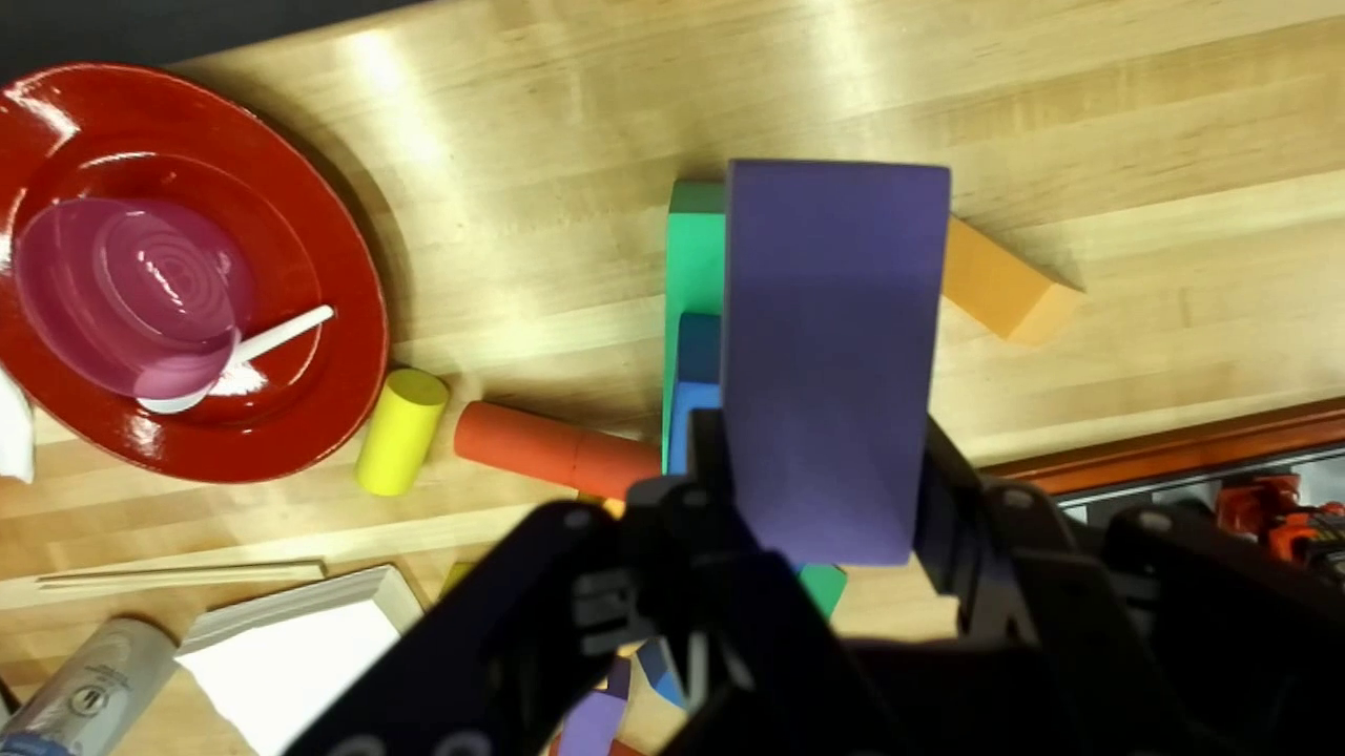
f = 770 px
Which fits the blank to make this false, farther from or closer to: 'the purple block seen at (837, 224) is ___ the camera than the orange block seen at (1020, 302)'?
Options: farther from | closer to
farther from
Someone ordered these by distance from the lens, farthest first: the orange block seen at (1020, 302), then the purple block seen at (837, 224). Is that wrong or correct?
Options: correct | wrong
correct
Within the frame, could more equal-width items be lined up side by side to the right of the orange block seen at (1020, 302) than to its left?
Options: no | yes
no
